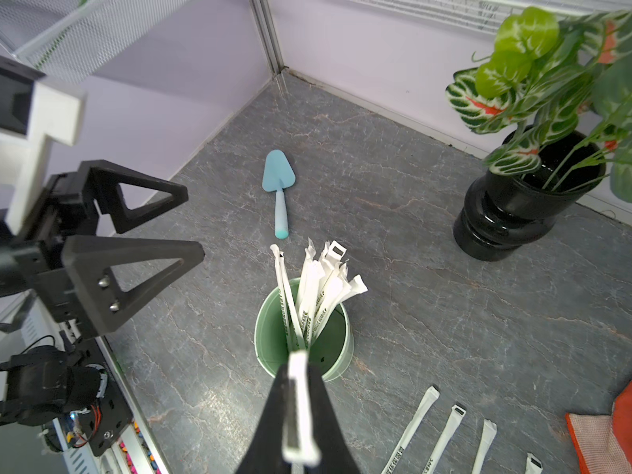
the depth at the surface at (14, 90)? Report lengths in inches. Its depth is about 4.8 in.
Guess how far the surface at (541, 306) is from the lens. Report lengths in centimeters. Roughly 41.0 cm from the viewpoint.
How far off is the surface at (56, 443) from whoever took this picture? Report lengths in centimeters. It's about 42.0 cm away.
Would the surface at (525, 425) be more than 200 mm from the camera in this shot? Yes
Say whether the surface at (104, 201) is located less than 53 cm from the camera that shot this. Yes
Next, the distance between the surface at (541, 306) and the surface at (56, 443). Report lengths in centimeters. ~79.2 cm
